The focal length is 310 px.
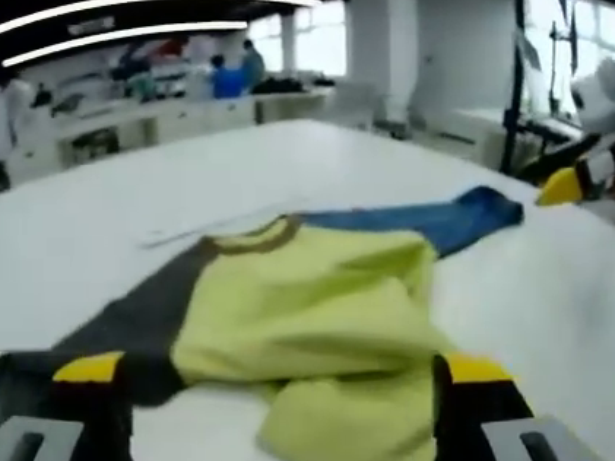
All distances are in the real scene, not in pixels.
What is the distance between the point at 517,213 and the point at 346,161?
38.4 cm

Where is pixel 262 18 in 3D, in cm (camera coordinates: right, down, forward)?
(-88.2, -464.5, 559.2)

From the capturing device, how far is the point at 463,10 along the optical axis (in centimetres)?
342.9

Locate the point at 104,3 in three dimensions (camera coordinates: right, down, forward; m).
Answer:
(-2.846, -3.333, 2.855)

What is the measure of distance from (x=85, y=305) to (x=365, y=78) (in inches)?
183.19

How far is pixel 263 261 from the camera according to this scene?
0.329m

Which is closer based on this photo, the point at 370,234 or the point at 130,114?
the point at 370,234

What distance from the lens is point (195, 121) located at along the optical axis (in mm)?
2071

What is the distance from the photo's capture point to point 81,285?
28.2cm

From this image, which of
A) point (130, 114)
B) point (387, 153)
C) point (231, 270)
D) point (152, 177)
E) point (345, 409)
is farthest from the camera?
point (130, 114)

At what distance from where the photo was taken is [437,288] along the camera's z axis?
297mm

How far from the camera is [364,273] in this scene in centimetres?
28.2

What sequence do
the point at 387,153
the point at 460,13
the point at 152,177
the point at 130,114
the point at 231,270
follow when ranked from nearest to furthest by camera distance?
1. the point at 231,270
2. the point at 152,177
3. the point at 387,153
4. the point at 130,114
5. the point at 460,13

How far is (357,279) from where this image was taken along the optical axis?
27.9 centimetres

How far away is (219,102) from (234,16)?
4960 millimetres

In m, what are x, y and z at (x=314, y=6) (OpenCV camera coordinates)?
(0.242, -4.219, 4.762)

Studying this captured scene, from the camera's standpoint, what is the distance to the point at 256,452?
154 mm

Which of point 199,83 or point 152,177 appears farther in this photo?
point 199,83

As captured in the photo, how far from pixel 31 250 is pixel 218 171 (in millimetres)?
401

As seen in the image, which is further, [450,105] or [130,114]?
[450,105]

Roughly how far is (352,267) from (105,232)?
35.6cm

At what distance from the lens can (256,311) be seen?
26.3cm

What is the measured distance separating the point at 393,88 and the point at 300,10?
294.1 centimetres
